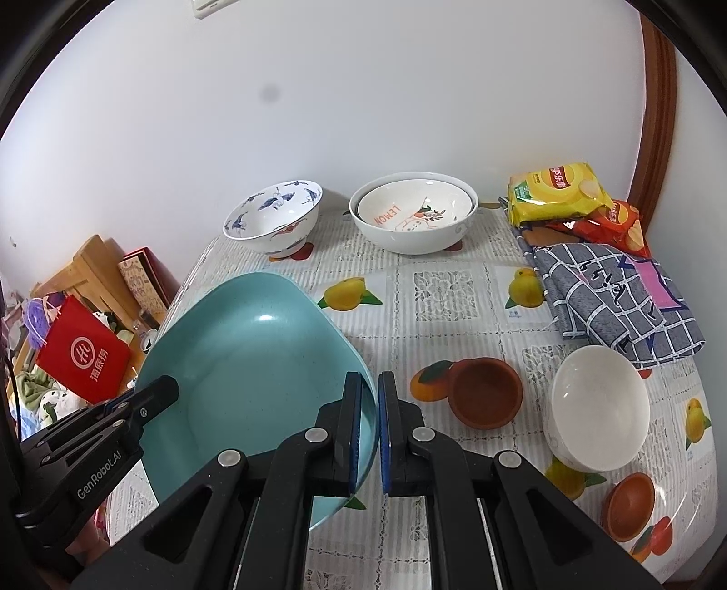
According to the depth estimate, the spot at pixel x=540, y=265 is 31.7 cm from the camera.
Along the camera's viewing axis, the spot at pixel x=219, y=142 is 41.7 cm out.
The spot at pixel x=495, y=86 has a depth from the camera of 31.5 cm.
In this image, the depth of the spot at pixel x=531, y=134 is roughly 36.7 cm.
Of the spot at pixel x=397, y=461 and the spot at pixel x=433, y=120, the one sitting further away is the spot at pixel x=433, y=120.
